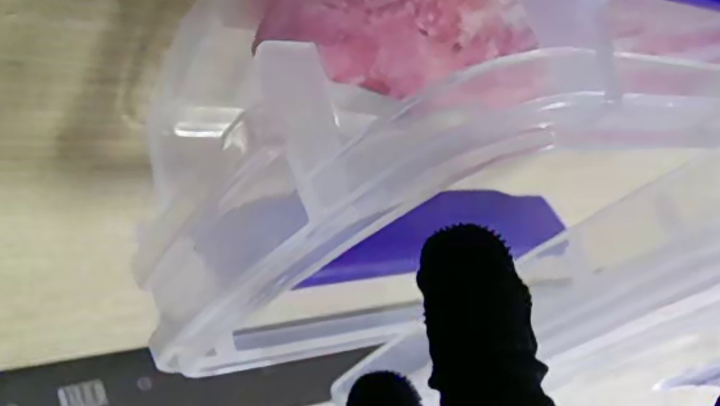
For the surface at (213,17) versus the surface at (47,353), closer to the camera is the surface at (213,17).
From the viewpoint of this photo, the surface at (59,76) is 6.8 inches away.
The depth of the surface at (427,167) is 3.7 inches.
